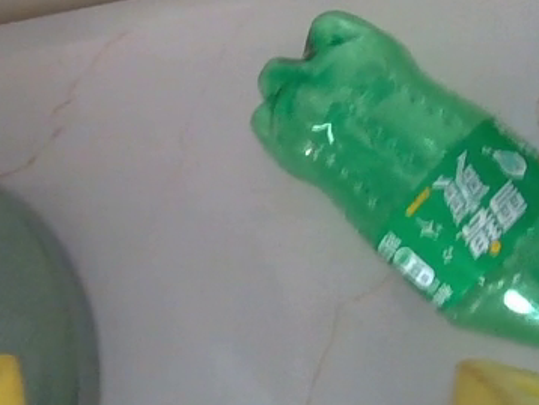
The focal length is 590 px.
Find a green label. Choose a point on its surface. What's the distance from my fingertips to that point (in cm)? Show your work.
Where the fingertips would meet: at (238, 386), depth: about 9.4 cm
Green label: at (493, 185), depth: about 17.3 cm
Ahead = object depth - fingertip depth = 17.3 - 9.4 = 7.9 cm
Right of the fingertips: about 7.6 cm
Down from the fingertips: about -3.0 cm
Total distance = sqrt(ahead^2 + right^2 + down^2) = sqrt(7.9^2 + 7.6^2 + (-3.0)^2) = 11.4 cm
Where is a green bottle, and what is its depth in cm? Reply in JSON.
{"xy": [493, 234], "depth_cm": 17.0}
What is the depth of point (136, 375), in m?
0.26
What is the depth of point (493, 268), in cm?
17.1
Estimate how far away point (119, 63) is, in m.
0.29
